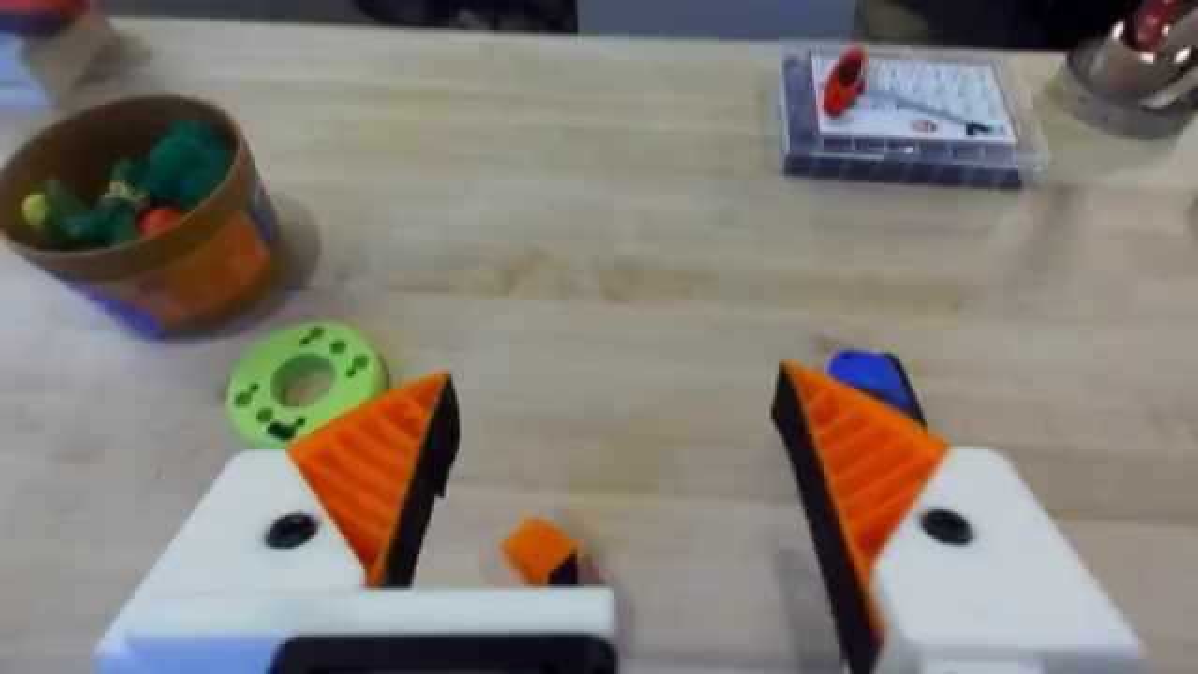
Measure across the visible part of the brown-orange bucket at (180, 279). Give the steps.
True size ≈ 15.3 cm
Edge pixels: (92, 107), (183, 333)
Size in the image = √((183 - 92)² + (333 - 107)²) = 244 px
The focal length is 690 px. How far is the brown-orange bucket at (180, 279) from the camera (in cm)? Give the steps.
Depth = focal length · true size / size in the image = 690 · 15.3 / 244 = 43.3 cm
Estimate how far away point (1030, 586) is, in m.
0.101
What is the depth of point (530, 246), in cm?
49.6
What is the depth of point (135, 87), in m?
0.596
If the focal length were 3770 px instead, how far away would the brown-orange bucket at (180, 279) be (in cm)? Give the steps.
Depth = focal length · true size / size in the image = 3770 · 15.3 / 244 = 236.4 cm
